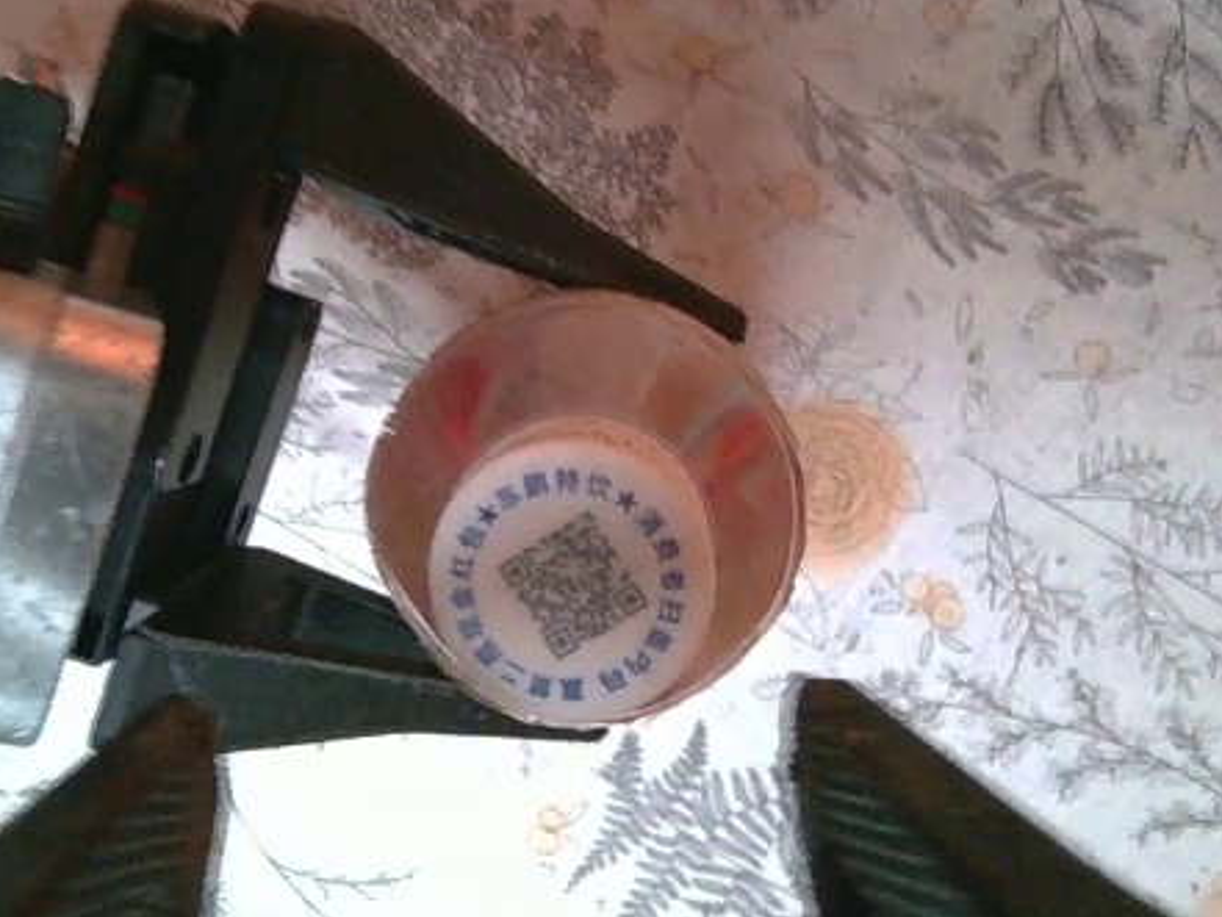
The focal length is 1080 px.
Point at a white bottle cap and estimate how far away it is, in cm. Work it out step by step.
Position in the image: (574, 541)
Edges: (570, 419), (570, 721)
Span in the image = 721 - 419 = 302 px
Actual span ~ 3.1 cm
Depth = focal length * actual span / span in the image = 1080 * 3.1 / 302 = 11.1 cm
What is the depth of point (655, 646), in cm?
10.8
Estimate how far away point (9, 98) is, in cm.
9.4
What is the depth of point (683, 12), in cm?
29.3
